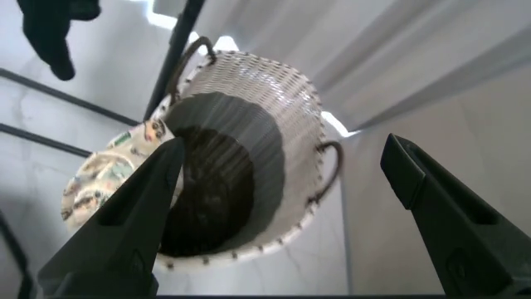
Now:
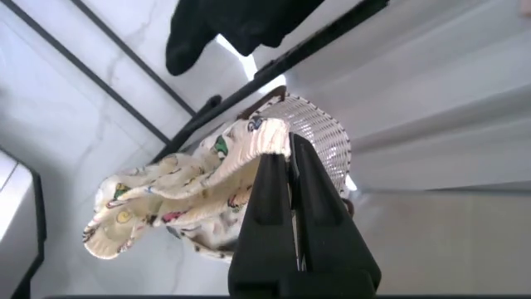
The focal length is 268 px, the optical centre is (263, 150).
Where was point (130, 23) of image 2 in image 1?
[22, 54]
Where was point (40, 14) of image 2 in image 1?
out of view
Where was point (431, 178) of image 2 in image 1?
[414, 93]
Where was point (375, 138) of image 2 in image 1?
[341, 73]
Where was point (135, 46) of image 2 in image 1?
[37, 76]
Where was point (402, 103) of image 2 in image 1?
[353, 21]
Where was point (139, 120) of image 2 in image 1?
[77, 153]
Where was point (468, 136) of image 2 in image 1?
[435, 28]
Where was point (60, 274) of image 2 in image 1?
out of view
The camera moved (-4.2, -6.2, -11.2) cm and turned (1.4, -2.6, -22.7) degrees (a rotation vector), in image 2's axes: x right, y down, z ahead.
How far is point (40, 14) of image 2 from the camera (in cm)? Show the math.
In image 1: out of view, so can't triangulate
Estimated depth ~ 71.0 cm
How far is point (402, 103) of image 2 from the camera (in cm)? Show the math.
In image 1: (353, 21)
Lens distortion: small
With the camera's turn undone = (353, 21) rotated by (-1.4, 2.6, 22.7) degrees = (408, 74)
Disparity in y = 74 - 103 = -29 px
Pixels from centre = 74 - 150 = -76 px
Depth = (focal length * move down - pixels from centre * move ahead) / disparity = (268 * (-6.2) - (-76) * (-11.2)) / (-29) = (-1661.6 - 851.2) / (-29) = -2512.8 / (-29) = 86.6 cm
